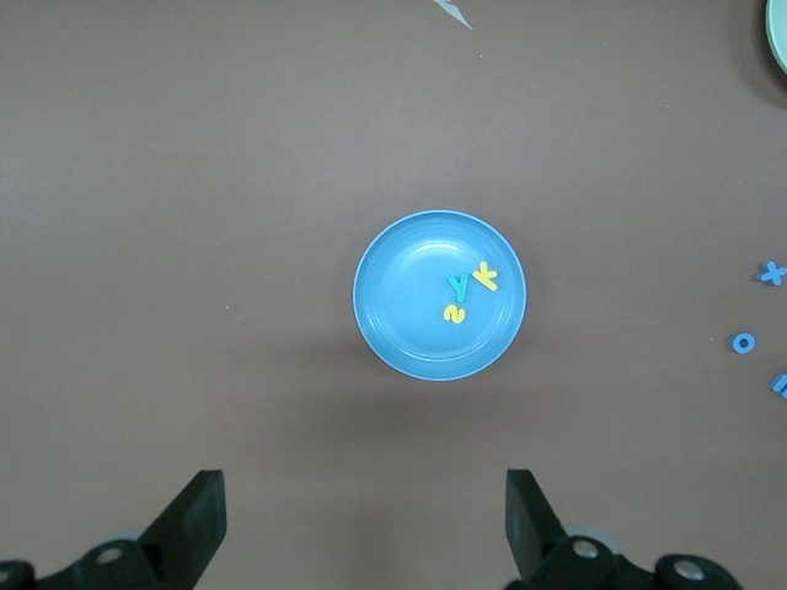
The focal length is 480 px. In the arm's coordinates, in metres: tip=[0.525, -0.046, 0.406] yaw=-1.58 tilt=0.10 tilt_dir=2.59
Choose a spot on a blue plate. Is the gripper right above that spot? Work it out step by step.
Blue plate: at (438, 316)
Going straight down, the gripper lands at: (406, 293)
Gap right in the image ≈ 0.036 m
Gap up in the image ≈ -0.028 m
Image right, in the arm's axes = (cos(yaw), sin(yaw)) = (cos(-1.58), sin(-1.58)) = (-0.009, -1.000)
Image up, in the arm's axes = (-sin(yaw), cos(yaw)) = (1.000, -0.009)
Move = gap right × image right + gap up × image up = 0.036 × (-0.009, -1.000) + (-0.028) × (1.000, -0.009) = (-0.028, -0.036) m
Target = tip + move = (0.525, -0.046) + (-0.028, -0.036) = (0.497, -0.082) m
Length of the move = √((-0.028)² + (-0.036)²) = 0.046 m
Lined up (within 0.02 m)? 0.046 ≥ 0.02, so no
